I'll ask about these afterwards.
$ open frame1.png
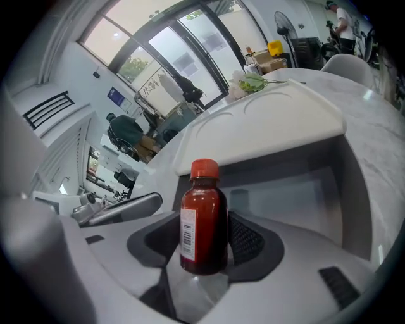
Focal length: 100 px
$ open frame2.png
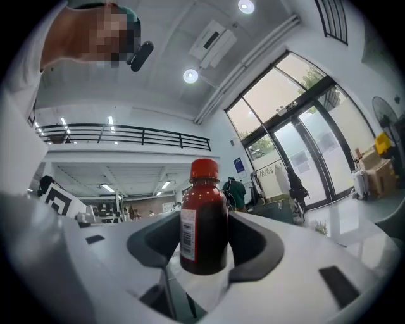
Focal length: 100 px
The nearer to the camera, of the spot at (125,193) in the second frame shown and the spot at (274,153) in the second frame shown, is the spot at (274,153) in the second frame shown.
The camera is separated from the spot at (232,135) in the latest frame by 3.1 metres.
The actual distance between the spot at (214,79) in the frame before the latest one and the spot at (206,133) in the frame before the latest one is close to 2.6 metres.
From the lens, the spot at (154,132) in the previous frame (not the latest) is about 1.9 metres away.
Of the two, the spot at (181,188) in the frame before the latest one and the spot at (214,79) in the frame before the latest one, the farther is the spot at (214,79) in the frame before the latest one.
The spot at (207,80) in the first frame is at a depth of 1.9 metres.
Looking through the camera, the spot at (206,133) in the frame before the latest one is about 0.2 metres away.
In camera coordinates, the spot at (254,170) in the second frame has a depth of 2.8 metres.
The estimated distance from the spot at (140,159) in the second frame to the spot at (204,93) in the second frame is 4.0 metres.
